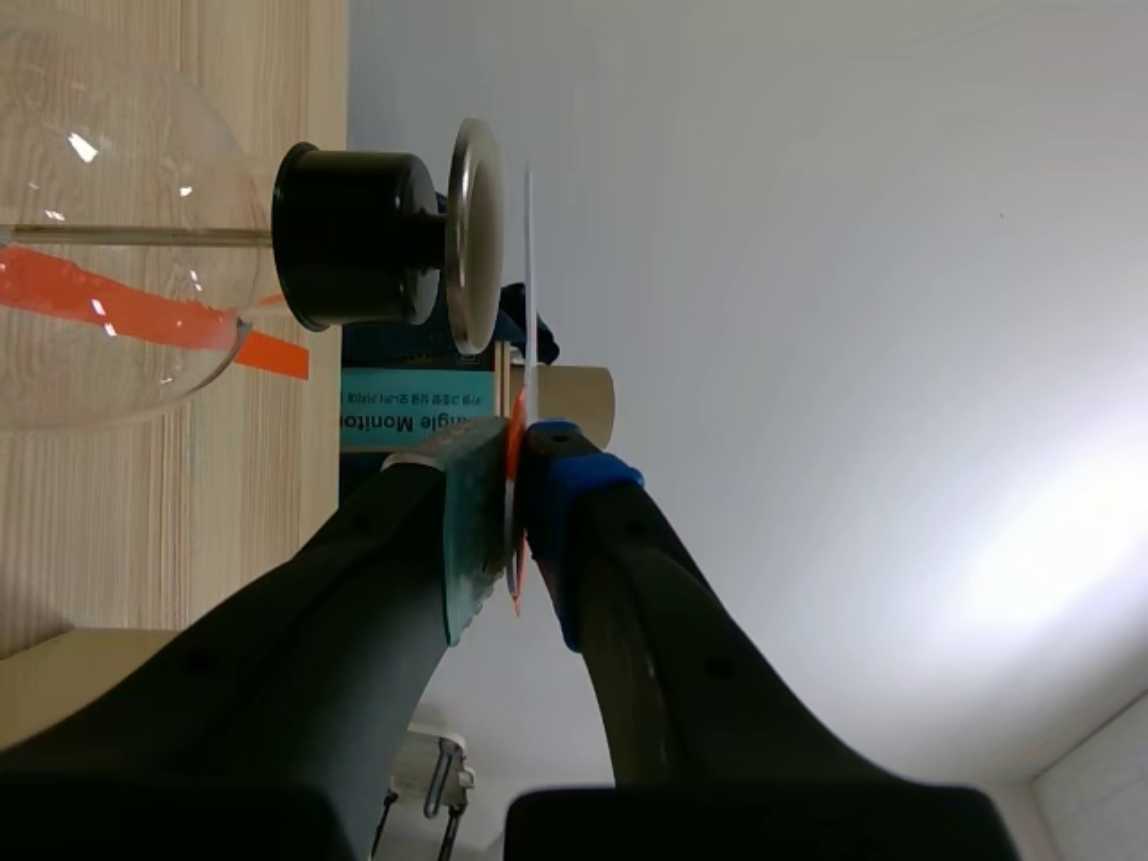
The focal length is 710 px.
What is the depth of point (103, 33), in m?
0.25
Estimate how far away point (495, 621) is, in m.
1.72
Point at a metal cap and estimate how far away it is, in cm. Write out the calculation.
Position in the image: (470, 235)
Edge pixels: (474, 119), (474, 354)
Size in the image = 354 − 119 = 235 px
Actual size ≈ 4.7 cm
Distance = focal length × actual size ÷ size in the image = 710 × 4.7 ÷ 235 = 14.2 cm
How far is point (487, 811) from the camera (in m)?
2.39
